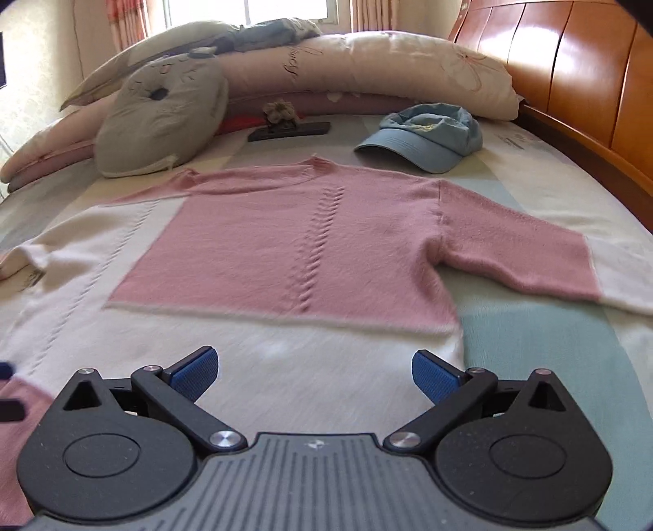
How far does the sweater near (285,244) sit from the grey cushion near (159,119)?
As the crow flies, the grey cushion near (159,119) to the sweater near (285,244) is 17 inches.
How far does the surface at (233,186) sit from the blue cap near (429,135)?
As the crow flies, the blue cap near (429,135) to the surface at (233,186) is 11 inches.
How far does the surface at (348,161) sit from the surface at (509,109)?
As the crow flies, the surface at (509,109) to the surface at (348,161) is 21 inches.
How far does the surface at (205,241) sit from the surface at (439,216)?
As the crow flies, the surface at (439,216) to the surface at (205,241) is 9 inches.
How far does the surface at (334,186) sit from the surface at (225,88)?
As the crow flies, the surface at (225,88) to the surface at (334,186) is 16 inches.
